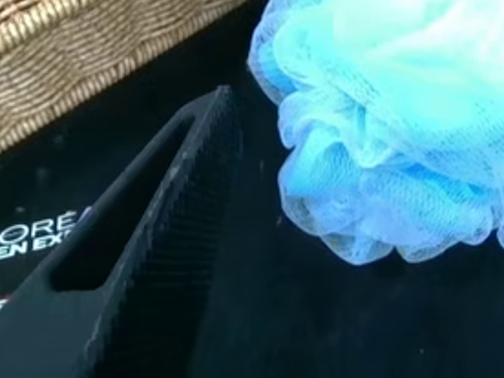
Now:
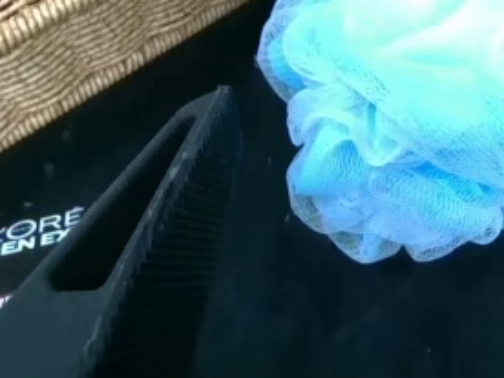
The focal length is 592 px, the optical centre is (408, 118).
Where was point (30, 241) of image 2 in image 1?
[22, 246]
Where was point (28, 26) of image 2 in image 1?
[19, 31]
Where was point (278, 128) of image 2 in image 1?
[270, 131]
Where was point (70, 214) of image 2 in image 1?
[62, 218]
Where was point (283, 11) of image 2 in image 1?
[274, 15]
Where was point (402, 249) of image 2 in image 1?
[394, 250]
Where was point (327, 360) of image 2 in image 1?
[321, 362]
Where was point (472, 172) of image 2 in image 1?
[461, 173]
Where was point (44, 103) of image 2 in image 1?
[36, 108]
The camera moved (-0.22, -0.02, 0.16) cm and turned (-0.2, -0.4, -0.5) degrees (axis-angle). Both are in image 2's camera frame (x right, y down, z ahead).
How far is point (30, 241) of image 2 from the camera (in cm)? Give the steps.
Same point in image 1: (22, 246)
Lens distortion: too large to triangulate
Estimated depth ≈ 23.5 cm
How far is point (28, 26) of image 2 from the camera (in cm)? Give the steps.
Same point in image 1: (19, 31)
Lens distortion: small
Corrected for the turn = (19, 31) rotated by (0.2, 0.4, 0.5) degrees = (25, 26)
Shift in x = 25 - 28 = -3 px, too small to triangulate
Estimated depth ≈ 20.8 cm
